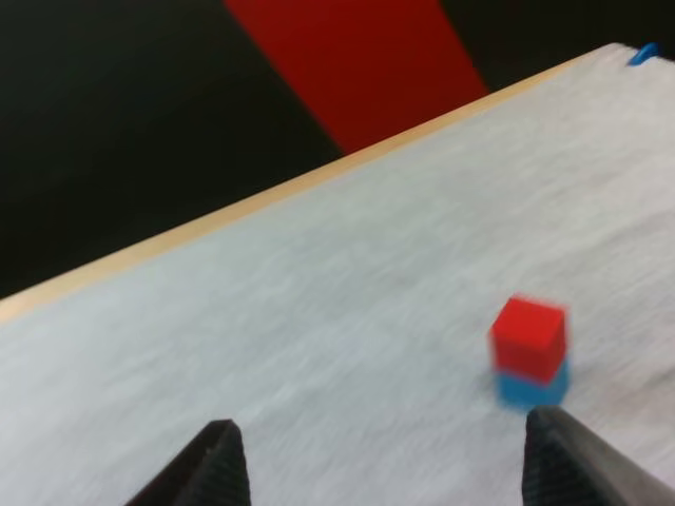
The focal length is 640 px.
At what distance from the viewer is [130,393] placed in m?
0.56

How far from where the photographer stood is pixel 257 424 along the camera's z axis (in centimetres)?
50.0

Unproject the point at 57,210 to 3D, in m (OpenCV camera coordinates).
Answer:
(-0.428, -0.079, 0.946)

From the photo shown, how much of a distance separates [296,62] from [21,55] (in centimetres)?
38.3

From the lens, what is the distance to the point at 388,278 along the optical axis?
60.8 cm

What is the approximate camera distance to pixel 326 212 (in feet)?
2.37

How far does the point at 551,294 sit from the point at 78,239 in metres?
0.73

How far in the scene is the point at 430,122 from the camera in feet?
2.76

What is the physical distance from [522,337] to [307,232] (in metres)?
0.34

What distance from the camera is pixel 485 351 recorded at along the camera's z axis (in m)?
0.51

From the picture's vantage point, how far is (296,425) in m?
0.49

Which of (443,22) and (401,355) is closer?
(401,355)

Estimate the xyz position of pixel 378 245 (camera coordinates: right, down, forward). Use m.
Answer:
(0.028, -0.020, 0.653)

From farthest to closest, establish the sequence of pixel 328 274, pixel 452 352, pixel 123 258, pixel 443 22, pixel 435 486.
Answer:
pixel 443 22 > pixel 123 258 > pixel 328 274 > pixel 452 352 > pixel 435 486

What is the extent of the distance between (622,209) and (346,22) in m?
0.57

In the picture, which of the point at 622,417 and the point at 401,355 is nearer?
the point at 622,417

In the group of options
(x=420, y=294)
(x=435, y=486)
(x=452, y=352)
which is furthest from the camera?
(x=420, y=294)

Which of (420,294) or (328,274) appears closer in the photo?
(420,294)

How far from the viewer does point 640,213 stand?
23.82 inches

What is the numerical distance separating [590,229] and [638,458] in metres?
0.25

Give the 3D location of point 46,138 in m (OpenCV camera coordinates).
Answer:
(-0.420, -0.174, 0.896)

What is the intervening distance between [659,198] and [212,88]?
2.099 ft

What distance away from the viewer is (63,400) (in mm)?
568
